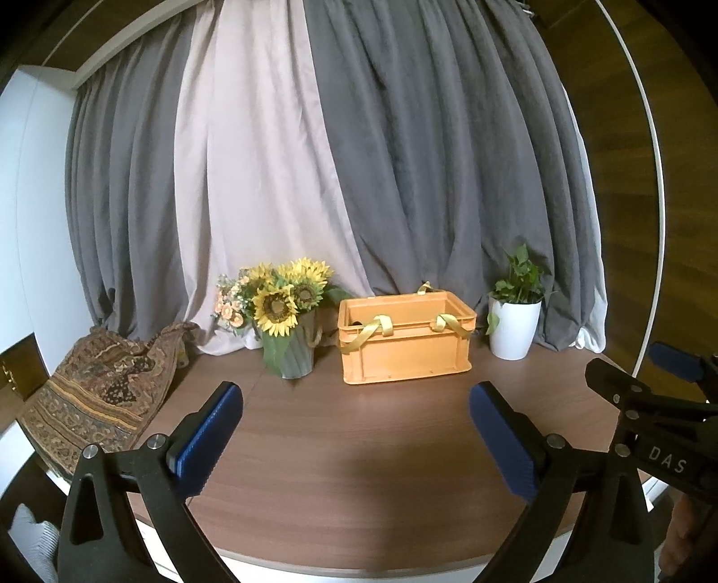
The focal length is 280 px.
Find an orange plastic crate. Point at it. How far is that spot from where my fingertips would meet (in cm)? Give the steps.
Where the fingertips would meet: at (355, 377), depth ~ 13.1 cm
Orange plastic crate: at (404, 343), depth ~ 55.5 cm
Forward = object depth - fingertip depth = 55.5 - 13.1 = 42.4 cm
Right of the fingertips ~ 9.9 cm
Down from the fingertips ~ 4.2 cm
Total distance = sqrt(forward**2 + right**2 + down**2) = sqrt(42.4**2 + 9.9**2 + 4.2**2) = 43.7 cm
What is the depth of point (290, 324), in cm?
49.7
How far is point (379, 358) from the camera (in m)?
0.57
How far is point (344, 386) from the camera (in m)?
0.59
